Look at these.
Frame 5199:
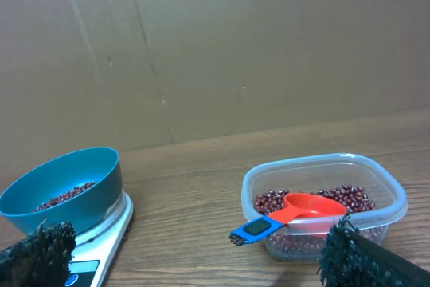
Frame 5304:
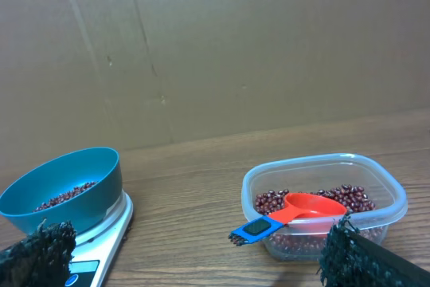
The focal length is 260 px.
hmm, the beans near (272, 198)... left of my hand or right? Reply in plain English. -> The beans near (272, 198)? right.
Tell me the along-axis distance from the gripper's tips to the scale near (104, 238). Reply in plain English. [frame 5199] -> The scale near (104, 238) is 19.3 centimetres ahead.
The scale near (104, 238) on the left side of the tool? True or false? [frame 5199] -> True.
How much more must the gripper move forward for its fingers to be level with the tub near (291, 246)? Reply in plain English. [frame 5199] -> The tub near (291, 246) is 12.7 centimetres ahead.
